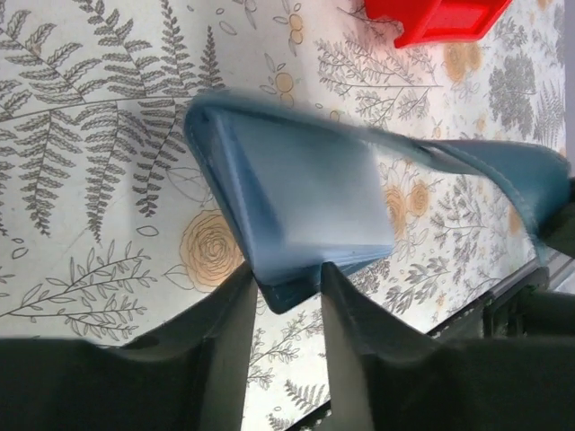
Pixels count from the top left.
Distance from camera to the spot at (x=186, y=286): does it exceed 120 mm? yes
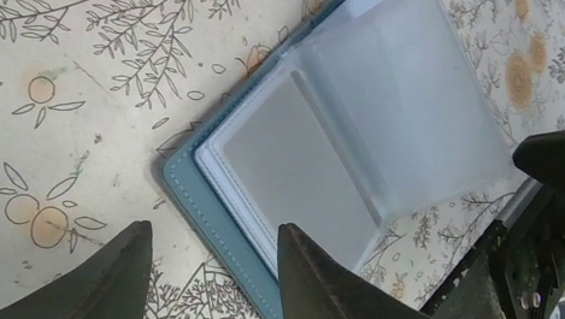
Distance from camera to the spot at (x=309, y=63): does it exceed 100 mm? yes
